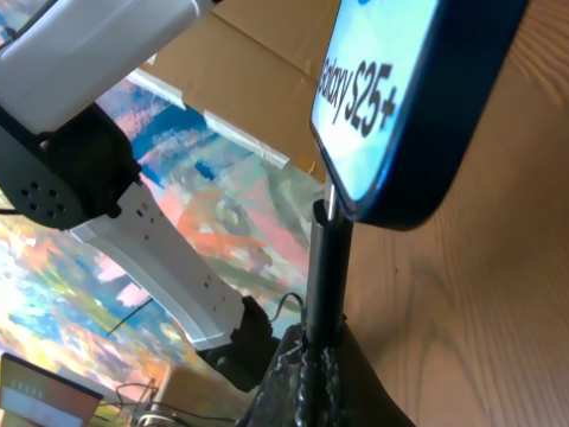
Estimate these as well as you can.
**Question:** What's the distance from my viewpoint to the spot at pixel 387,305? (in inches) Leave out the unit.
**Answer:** 18.0

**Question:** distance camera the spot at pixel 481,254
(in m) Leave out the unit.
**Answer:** 0.358

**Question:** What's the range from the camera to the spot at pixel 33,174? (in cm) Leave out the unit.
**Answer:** 29.2

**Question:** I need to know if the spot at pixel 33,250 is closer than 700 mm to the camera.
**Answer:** no

